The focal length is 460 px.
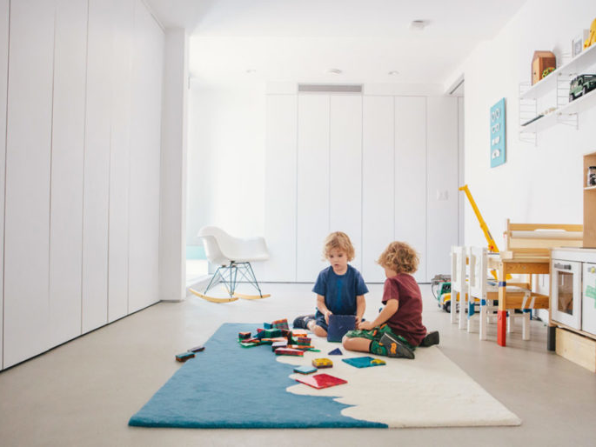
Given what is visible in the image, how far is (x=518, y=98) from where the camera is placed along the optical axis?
402cm

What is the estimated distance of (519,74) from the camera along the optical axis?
403cm

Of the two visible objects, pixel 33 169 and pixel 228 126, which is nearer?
pixel 33 169

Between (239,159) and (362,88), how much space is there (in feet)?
6.71

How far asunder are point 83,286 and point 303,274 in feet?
12.1

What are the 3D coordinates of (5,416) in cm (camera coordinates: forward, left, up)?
(165, 104, -69)

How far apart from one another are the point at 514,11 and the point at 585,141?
171cm

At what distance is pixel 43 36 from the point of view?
2483 mm

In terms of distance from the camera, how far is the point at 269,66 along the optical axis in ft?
19.2

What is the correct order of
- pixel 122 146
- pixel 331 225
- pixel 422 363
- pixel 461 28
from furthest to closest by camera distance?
1. pixel 331 225
2. pixel 461 28
3. pixel 122 146
4. pixel 422 363

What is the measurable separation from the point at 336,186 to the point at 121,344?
414cm

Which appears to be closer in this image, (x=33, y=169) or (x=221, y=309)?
(x=33, y=169)

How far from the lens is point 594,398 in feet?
6.10

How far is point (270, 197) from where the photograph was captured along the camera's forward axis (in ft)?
20.9

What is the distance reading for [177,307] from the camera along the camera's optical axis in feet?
13.7

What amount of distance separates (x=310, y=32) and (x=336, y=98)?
1.79 metres

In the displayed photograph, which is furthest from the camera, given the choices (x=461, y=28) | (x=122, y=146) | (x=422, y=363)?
(x=461, y=28)

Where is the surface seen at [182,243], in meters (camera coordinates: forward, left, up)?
(4.54, 1.14, -0.20)

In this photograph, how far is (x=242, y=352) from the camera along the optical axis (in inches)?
99.2

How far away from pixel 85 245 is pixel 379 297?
301 cm

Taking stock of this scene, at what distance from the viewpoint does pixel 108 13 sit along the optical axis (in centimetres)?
332

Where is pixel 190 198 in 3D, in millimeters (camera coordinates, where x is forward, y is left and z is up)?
(6797, 1596, 367)

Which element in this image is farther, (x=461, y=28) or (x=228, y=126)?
(x=228, y=126)
